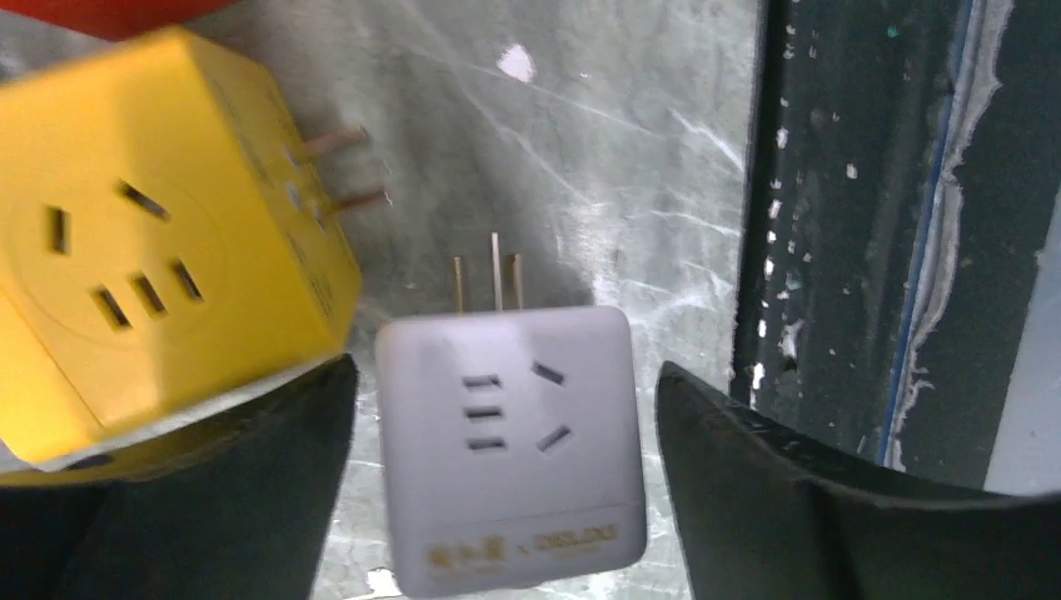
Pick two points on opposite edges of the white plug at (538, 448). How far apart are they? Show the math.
Actual span ≈ 5.6 cm
Edge pixels: (383, 459), (638, 442)
Span in the image = √((638 - 383)² + (459 - 442)²) = 256 px
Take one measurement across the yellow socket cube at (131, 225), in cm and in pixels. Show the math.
Actual span ≈ 5.7 cm
Edge pixels: (71, 64), (197, 401)
Span in the image = √((197 - 71)² + (401 - 64)²) = 360 px
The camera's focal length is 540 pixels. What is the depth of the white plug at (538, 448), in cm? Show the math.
Distance from the camera = focal length · actual span / span in the image = 540 · 5.6 / 256 = 11.8 cm
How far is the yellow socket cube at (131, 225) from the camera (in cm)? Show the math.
Distance from the camera = focal length · actual span / span in the image = 540 · 5.7 / 360 = 8.6 cm
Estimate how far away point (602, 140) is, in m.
0.159
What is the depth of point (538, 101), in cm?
15.1
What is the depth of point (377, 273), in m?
0.156
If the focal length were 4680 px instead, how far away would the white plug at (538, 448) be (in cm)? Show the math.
Distance from the camera = focal length · actual span / span in the image = 4680 · 5.6 / 256 = 102.4 cm
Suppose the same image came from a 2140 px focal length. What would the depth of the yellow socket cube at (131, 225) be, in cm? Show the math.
Distance from the camera = focal length · actual span / span in the image = 2140 · 5.7 / 360 = 33.9 cm
